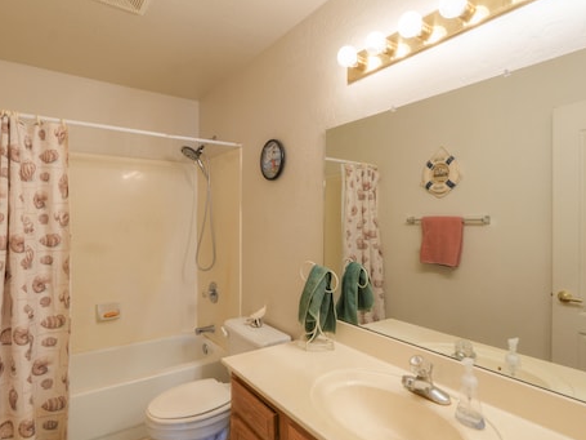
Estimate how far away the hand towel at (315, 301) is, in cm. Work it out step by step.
Edge pixels: (314, 264), (313, 337)
Physical span ≈ 33.3 cm
Apparent span = √((314 - 313)² + (337 - 264)²) = 73 px
Focal length ≈ 340 px
Depth = focal length × physical span / apparent span = 340 × 33.3 / 73 = 155.1 cm
